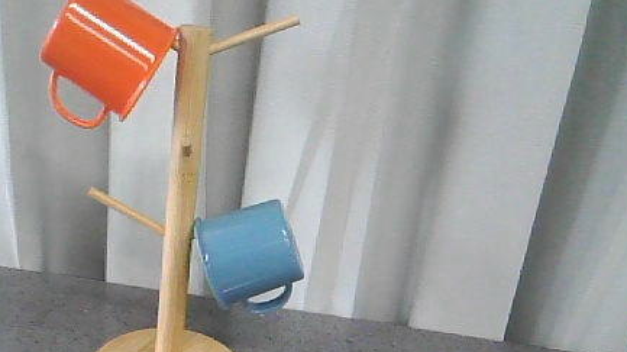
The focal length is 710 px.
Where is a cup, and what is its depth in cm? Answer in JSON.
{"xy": [106, 45], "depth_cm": 46.0}
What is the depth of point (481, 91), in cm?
61.5
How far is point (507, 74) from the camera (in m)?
0.604
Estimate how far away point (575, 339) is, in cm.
71.8
